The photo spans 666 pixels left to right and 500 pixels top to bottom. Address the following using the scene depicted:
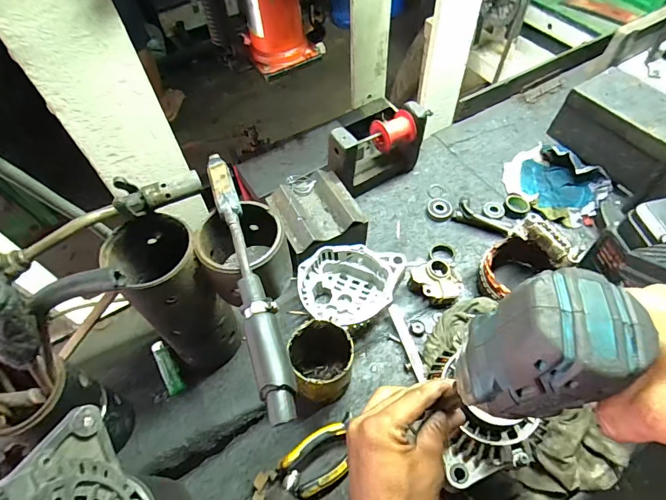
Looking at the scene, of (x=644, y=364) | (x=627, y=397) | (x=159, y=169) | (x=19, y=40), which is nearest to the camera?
(x=644, y=364)

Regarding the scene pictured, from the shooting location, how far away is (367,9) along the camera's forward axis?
3.363 ft

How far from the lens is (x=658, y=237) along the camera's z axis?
17.87 inches

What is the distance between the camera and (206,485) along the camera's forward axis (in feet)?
1.587

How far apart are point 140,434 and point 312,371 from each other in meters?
0.233

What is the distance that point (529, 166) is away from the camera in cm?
74.8

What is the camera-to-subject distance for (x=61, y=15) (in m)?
0.457

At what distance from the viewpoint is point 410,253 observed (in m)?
0.652

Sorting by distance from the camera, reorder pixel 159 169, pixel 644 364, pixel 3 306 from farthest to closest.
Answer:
pixel 159 169
pixel 3 306
pixel 644 364

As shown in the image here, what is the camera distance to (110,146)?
1.953 feet

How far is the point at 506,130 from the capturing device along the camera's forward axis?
825mm

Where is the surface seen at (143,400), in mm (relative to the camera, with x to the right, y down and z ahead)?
(-254, 202, 536)

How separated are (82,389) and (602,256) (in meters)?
0.636

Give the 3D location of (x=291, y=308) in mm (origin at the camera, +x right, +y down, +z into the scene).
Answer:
(-64, 89, 613)

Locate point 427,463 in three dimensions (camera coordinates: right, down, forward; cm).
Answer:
(7.5, 17.0, 31.9)

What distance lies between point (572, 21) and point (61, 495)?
4.980ft

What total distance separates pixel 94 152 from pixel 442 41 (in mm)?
667

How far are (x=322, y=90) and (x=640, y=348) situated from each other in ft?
7.346

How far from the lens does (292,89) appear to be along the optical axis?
229.3cm

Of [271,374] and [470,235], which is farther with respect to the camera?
[470,235]

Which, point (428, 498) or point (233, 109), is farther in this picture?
point (233, 109)

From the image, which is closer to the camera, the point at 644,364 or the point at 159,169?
the point at 644,364

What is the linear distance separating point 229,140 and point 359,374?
0.985m
